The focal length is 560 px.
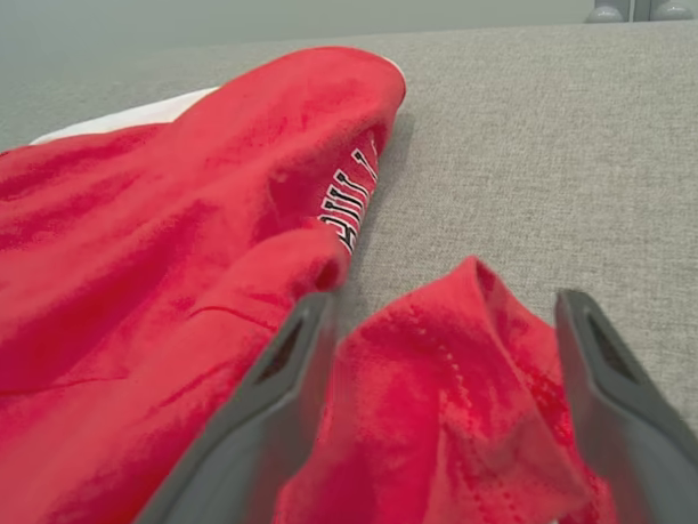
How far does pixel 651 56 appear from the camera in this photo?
0.26m

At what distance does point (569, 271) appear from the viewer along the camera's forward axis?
180 mm

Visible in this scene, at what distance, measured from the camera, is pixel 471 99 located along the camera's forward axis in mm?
266

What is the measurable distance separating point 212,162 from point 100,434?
0.11 m

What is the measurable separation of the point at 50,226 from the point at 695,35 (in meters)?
0.32

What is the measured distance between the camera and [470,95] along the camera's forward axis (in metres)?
0.27

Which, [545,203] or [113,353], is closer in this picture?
[113,353]

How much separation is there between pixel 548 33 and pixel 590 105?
91 mm

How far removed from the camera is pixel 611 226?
18.7 cm

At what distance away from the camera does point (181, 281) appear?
0.570 ft

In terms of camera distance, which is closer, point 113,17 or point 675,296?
point 675,296

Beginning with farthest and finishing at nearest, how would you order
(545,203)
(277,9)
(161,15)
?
1. (161,15)
2. (277,9)
3. (545,203)

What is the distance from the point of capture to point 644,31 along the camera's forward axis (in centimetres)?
28.9

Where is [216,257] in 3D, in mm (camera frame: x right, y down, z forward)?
(-37, -1, 168)

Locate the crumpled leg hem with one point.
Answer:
(446, 403)

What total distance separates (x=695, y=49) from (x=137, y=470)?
29.6cm

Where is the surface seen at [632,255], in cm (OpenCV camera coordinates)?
(9.4, -0.2, 17.7)

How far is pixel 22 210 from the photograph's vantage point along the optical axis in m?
0.23
